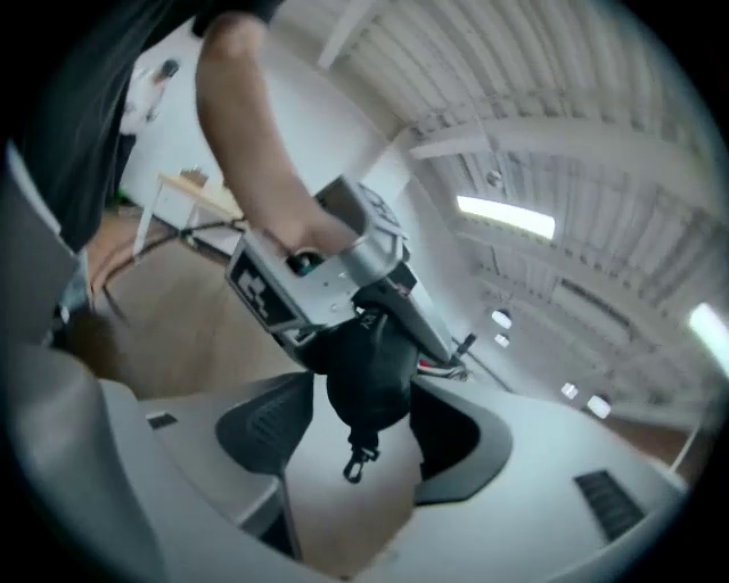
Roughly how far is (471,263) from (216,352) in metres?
4.99

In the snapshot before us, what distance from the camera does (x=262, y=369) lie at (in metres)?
0.25

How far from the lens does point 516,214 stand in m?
1.28

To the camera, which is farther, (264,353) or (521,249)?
(521,249)

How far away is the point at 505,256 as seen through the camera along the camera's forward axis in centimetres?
302.1

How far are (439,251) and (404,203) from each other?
52.94 inches

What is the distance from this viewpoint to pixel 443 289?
397.9 cm

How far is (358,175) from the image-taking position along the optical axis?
80.39 inches

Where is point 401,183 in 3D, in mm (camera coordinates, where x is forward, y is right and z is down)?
(2093, 516, -1438)

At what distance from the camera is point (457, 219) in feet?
10.21

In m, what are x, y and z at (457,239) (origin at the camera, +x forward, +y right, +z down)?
(3.435, 2.072, -1.095)

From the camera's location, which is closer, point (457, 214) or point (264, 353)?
point (264, 353)

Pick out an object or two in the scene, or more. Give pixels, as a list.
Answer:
- case [370, 359]

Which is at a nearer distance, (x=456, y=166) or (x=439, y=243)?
(x=456, y=166)

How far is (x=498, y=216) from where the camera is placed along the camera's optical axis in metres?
1.51

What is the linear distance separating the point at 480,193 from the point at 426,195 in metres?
0.88

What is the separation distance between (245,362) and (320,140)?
7.921 feet

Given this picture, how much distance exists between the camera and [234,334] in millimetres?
270
